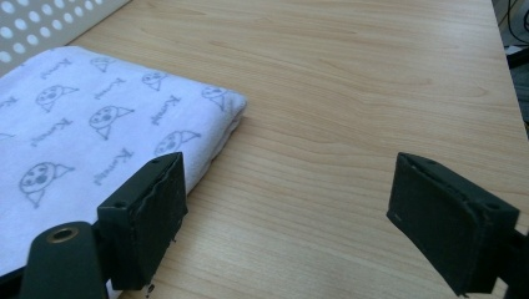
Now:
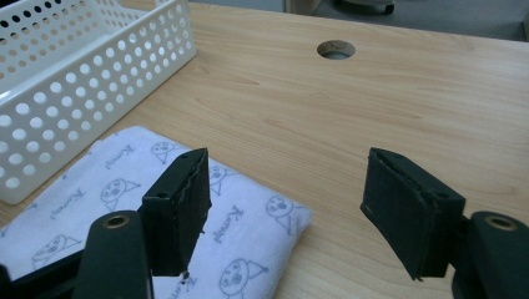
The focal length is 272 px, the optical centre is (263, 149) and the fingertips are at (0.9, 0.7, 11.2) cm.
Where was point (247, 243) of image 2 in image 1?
[182, 119]
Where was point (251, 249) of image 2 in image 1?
[185, 122]
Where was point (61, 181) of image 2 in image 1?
out of view
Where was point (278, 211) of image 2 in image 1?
[213, 94]
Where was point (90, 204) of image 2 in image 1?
[25, 107]
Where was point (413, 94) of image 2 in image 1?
[351, 15]
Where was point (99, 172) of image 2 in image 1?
[34, 81]
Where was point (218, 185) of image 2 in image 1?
[158, 83]
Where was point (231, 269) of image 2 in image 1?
[166, 141]
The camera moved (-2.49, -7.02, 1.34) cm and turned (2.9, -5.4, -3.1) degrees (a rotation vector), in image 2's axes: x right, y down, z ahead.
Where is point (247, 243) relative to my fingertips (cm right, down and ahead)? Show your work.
Match in image 1: (182, 119)
Lens distortion: small
Corrected for the turn = (182, 119) rotated by (-2.9, 5.4, 3.1) degrees = (211, 130)
Shift in y = 130 - 243 = -113 px
Pixels from centre = 130 - 149 = -19 px
Depth = (focal length × move down - pixels from centre × move ahead) / shift = (272 × (-7.02) - (-19) × 1.34) / (-113) = (-1909.44 - (-25.46)) / (-113) = -1883.98 / (-113) = 16.7 cm
Right of the camera = (x - centre x) × depth / focal length = (247 - 263) × 16.7 / 272 = -1.0 cm
Down from the camera = (y - centre y) × depth / focal length = (243 - 149) × 16.7 / 272 = 5.8 cm
Offset = (right, down, depth) - fingertips = (-1.0, 5.8, 16.7) - (0.9, 0.7, 11.2) = (-1.9, 5.1, 5.5) cm
Would the fingertips close on that exact spot? no
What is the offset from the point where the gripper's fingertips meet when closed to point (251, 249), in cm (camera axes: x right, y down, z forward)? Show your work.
Match in image 1: (185, 122)
Lens distortion: small
Corrected for the turn = (185, 122) rotated by (-2.9, 5.4, 3.1) degrees = (213, 133)
Shift in y = 133 - 249 = -116 px
Pixels from centre = 133 - 149 = -16 px
Depth = (focal length × move down - pixels from centre × move ahead) / shift = (272 × (-7.02) - (-16) × 1.34) / (-116) = (-1909.44 - (-21.44)) / (-116) = -1888 / (-116) = 16.3 cm
Right of the camera = (x - centre x) × depth / focal length = (251 - 263) × 16.3 / 272 = -0.7 cm
Down from the camera = (y - centre y) × depth / focal length = (249 - 149) × 16.3 / 272 = 6.0 cm
Offset = (right, down, depth) - fingertips = (-0.7, 6.0, 16.3) - (0.9, 0.7, 11.2) = (-1.6, 5.3, 5.1) cm
Would the fingertips close on that exact spot? no
